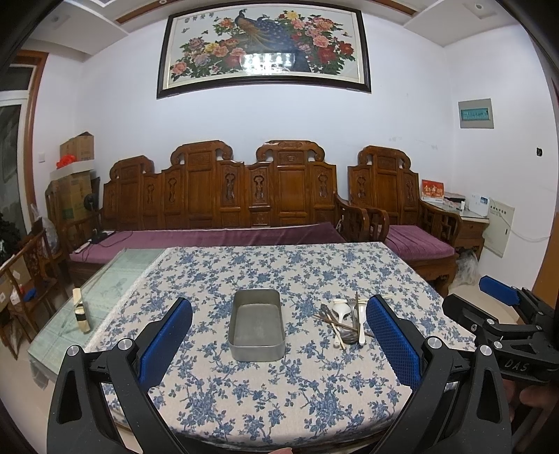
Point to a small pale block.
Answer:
(80, 310)

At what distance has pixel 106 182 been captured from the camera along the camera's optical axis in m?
1.550

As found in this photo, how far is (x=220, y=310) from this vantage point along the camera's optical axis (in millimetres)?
568

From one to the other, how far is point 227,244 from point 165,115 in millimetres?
1257

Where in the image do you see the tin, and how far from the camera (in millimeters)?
(256, 324), 518 millimeters

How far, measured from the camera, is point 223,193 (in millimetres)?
1574

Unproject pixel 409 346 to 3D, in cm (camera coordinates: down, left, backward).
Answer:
(4.5, -5.3, -6.8)

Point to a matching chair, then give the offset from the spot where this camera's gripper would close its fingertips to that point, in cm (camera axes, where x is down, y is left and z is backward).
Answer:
(401, 209), offset (-27.7, -104.7, -148.6)

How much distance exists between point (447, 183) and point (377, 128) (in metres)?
0.939

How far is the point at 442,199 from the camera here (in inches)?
62.01

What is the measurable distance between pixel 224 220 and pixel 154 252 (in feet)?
2.395

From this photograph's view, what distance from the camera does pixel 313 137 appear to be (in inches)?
60.60

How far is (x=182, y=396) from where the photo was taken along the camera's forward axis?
0.305 m

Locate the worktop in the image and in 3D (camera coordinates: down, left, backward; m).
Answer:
(244, 394), at (0.301, 0.067, -0.328)

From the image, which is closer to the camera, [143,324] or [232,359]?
[232,359]

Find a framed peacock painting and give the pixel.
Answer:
(264, 45)

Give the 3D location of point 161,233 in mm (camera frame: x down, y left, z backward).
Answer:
(-30, 900, -1478)

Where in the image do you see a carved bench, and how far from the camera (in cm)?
(223, 213), 158.6 cm

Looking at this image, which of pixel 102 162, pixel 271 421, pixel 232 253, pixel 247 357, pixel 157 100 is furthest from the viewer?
pixel 102 162

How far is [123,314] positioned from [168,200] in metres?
1.257

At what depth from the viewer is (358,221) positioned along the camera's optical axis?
1155 millimetres

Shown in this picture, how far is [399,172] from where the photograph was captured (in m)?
1.579

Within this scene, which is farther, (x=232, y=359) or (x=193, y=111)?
(x=193, y=111)
